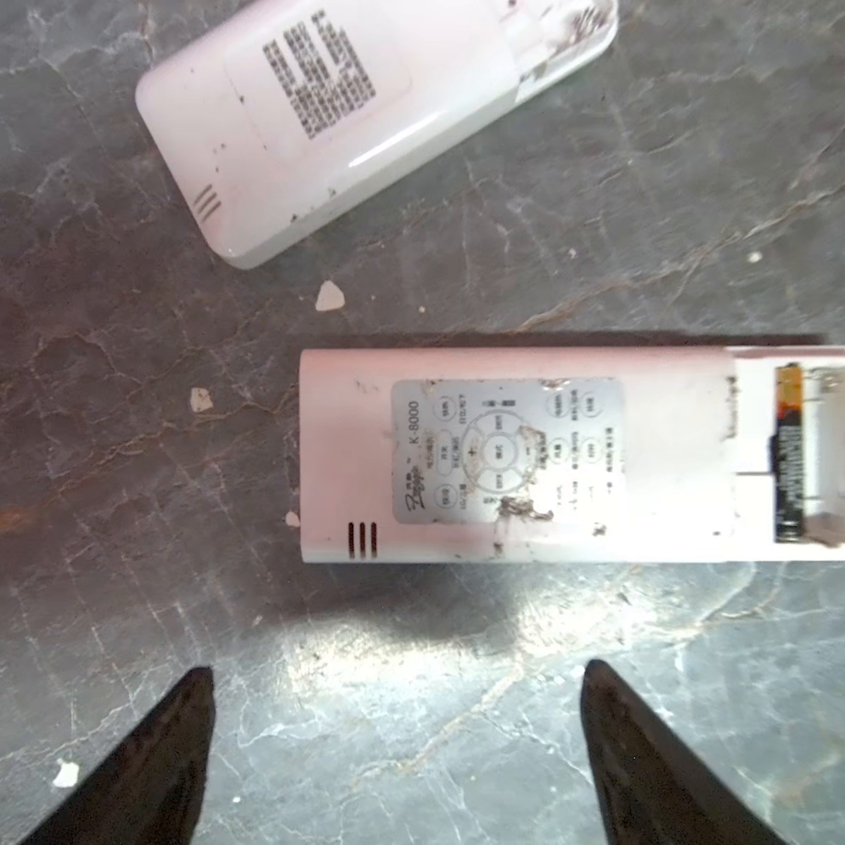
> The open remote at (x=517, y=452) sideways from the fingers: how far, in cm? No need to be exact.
right by 3cm
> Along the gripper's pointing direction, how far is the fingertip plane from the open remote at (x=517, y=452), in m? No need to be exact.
about 0.05m
